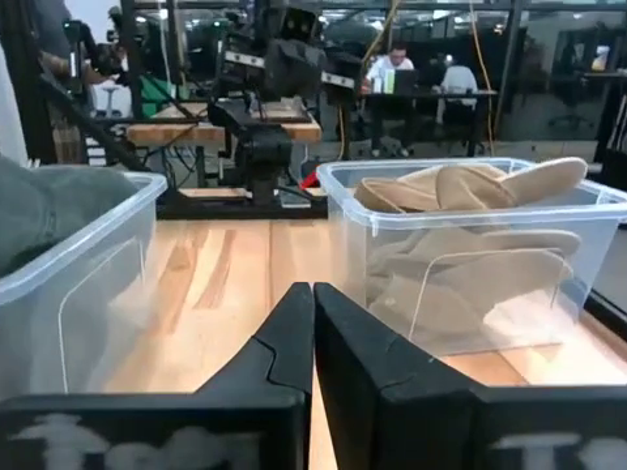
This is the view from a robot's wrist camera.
Is point <187, 388> at less than 6.8 inches from the camera? Yes or no?
no
Say whether point <520, 282> is located less than 8 inches from the camera that shot this. Yes or no?
no
Check whether the distance from the camera to point <88, 184> is below 6 inches. Yes or no?
no
How far away from the viewer does point <469, 60> sit in inches?
180.3 inches.
